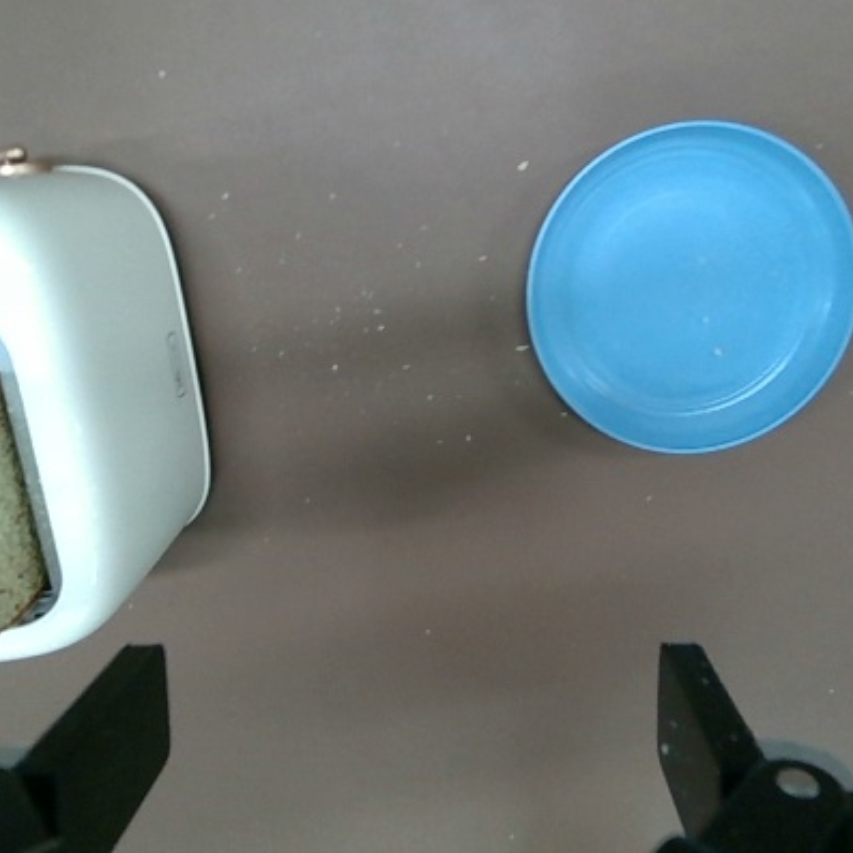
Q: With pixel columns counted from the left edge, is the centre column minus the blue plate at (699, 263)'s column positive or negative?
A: negative
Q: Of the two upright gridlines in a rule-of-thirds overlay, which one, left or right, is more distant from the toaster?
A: right
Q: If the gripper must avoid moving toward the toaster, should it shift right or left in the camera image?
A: right
